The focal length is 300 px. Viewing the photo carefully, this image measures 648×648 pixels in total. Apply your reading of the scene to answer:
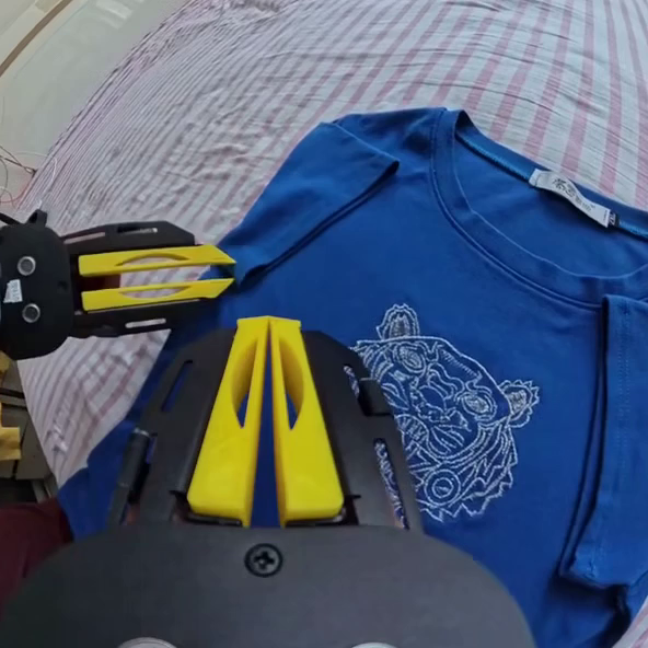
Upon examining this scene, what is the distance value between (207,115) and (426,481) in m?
0.640

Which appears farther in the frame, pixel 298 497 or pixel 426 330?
pixel 426 330

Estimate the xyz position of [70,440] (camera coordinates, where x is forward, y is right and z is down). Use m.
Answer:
(0.357, -0.398, 0.194)

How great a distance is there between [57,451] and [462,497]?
0.590 m

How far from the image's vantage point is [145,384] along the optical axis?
320 millimetres

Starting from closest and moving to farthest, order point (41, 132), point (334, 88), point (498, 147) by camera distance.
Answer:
point (498, 147) → point (334, 88) → point (41, 132)

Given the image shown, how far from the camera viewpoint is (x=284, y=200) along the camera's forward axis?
0.992 ft

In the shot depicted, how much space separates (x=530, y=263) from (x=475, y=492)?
170 millimetres

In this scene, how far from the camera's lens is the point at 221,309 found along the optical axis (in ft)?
0.973

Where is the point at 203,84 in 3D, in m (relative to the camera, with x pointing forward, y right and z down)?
(0.525, -0.246, -0.542)

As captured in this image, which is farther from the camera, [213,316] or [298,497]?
[213,316]

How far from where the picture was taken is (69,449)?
0.354 m

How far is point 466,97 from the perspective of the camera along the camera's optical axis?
0.907 ft

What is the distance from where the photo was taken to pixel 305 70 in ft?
1.335

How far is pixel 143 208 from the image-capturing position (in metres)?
0.448

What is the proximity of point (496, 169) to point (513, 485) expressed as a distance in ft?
0.839

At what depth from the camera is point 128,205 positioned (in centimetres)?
47.6

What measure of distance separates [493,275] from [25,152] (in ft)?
5.517

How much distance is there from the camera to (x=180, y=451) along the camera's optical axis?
0.064 meters

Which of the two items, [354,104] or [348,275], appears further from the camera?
[354,104]

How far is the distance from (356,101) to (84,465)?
2.120 feet

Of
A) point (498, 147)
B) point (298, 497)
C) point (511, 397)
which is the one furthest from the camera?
point (498, 147)

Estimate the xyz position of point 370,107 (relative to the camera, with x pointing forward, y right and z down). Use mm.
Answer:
(333, 70, -269)
